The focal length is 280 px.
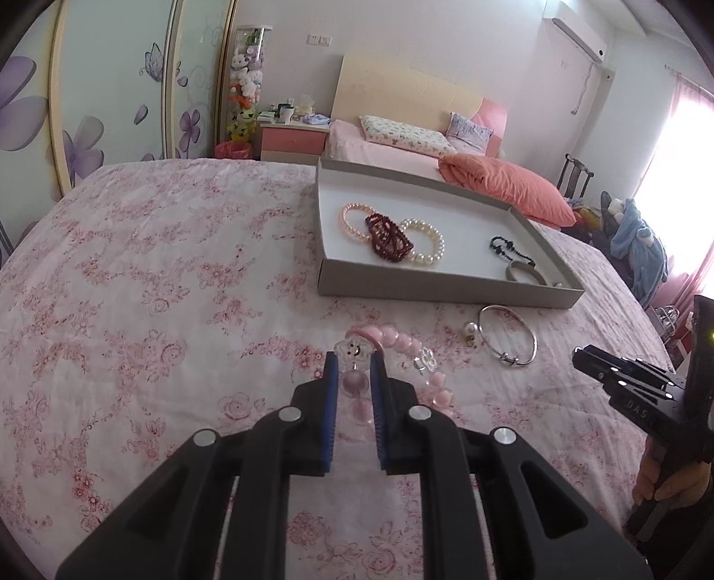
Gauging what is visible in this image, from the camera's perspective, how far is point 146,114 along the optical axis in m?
0.786

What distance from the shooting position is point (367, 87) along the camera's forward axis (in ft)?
5.534

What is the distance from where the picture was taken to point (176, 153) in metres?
1.197

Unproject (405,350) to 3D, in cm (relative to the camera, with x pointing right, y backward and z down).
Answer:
(2.2, -12.5, 2.8)

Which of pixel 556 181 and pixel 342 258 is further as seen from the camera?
pixel 556 181

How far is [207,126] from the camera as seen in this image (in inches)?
60.47

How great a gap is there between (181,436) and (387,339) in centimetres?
12.5

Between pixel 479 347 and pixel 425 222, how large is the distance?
16.6cm

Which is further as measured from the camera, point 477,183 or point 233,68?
point 233,68

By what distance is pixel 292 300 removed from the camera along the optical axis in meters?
0.202

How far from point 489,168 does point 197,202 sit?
1302 mm

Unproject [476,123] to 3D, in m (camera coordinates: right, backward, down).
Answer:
(1.017, -1.917, -1.420)

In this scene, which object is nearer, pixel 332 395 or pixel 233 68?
pixel 332 395

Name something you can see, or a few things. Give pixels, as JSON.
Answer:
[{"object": "pink bead bracelet", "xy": [403, 346]}]

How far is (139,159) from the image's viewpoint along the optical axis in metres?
0.869

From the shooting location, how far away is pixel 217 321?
0.173 metres

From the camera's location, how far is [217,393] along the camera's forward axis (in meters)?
0.139

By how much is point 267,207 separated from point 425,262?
0.576ft
